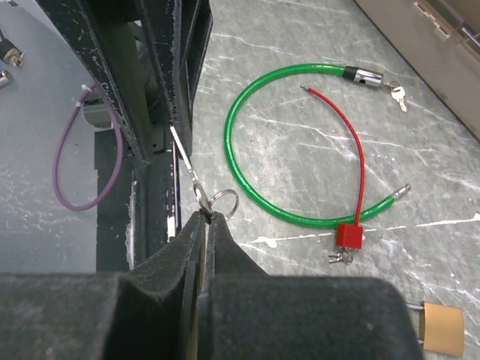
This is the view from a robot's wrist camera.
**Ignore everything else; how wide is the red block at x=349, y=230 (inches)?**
approximately 1.4 inches

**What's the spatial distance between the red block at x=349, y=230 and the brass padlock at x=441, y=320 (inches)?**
approximately 6.1 inches

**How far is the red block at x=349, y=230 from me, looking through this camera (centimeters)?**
approximately 43.2 centimeters

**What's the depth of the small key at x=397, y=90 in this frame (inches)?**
approximately 20.1 inches

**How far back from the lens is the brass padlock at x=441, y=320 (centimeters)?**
approximately 40.3 centimeters

